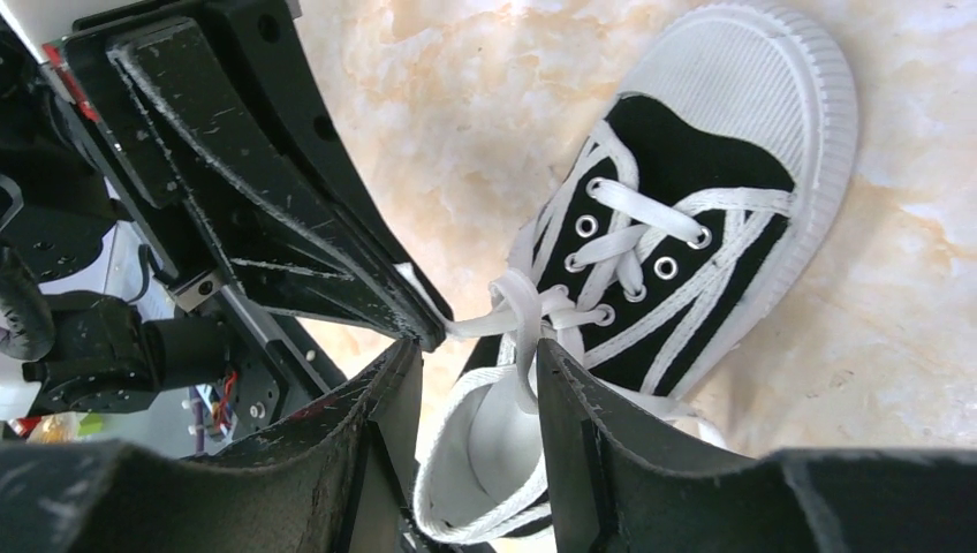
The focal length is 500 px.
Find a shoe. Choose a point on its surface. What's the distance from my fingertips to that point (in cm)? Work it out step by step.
Where the fingertips would meet: pixel (475, 348), depth ≈ 14.9 cm
Shoe: pixel (663, 250), depth ≈ 18.5 cm
Forward = object depth - fingertip depth = 18.5 - 14.9 = 3.6 cm
Right of the fingertips ≈ 6.9 cm
Down from the fingertips ≈ -3.1 cm
Distance = √(forward² + right² + down²) = √(3.6² + 6.9² + (-3.1)²) = 8.4 cm
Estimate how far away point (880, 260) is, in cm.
18.1
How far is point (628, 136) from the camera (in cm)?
19.4
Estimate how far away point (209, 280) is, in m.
0.188
